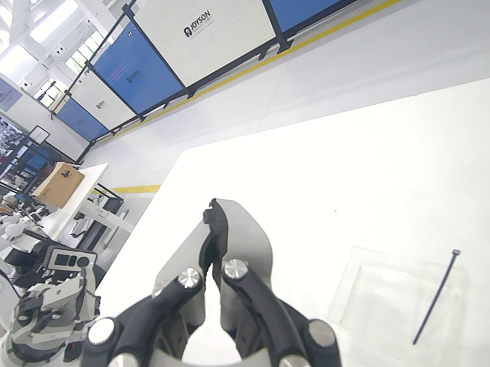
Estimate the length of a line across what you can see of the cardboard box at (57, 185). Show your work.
Real span ≈ 32.2 cm
Edge pixels: (45, 203), (71, 167)
Apparent span = √((71 − 45)² + (203 − 167)²) = 44 px
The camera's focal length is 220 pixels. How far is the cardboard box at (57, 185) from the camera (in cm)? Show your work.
Distance from the camera = focal length × real span ÷ apparent span = 220 × 32.2 ÷ 44 = 161.0 cm
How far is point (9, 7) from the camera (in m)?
3.796
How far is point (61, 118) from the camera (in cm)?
437.6
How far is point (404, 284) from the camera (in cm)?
25.5
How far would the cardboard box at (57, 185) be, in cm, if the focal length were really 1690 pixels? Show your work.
Distance from the camera = focal length × real span ÷ apparent span = 1690 × 32.2 ÷ 44 = 1236.8 cm
